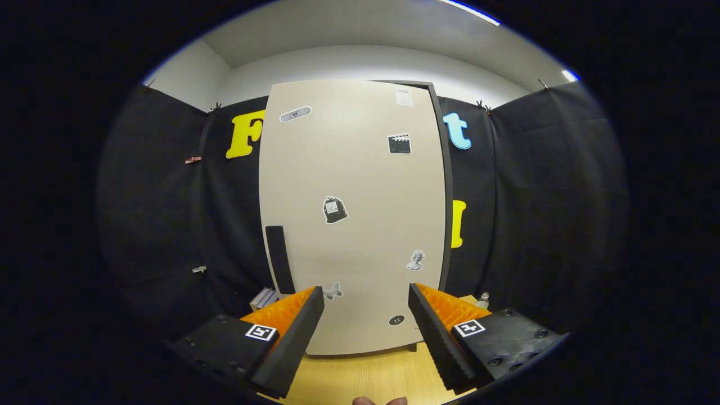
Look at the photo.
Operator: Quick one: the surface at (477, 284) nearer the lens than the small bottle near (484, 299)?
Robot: nope
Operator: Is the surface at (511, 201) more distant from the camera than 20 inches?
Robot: yep
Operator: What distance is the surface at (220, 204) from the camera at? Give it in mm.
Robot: That's 674 millimetres.
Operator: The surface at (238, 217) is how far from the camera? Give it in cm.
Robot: The depth is 70.8 centimetres.
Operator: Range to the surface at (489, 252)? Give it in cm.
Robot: I'd estimate 88.1 centimetres.
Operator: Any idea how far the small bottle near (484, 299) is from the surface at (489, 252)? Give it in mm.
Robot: My estimate is 482 millimetres.
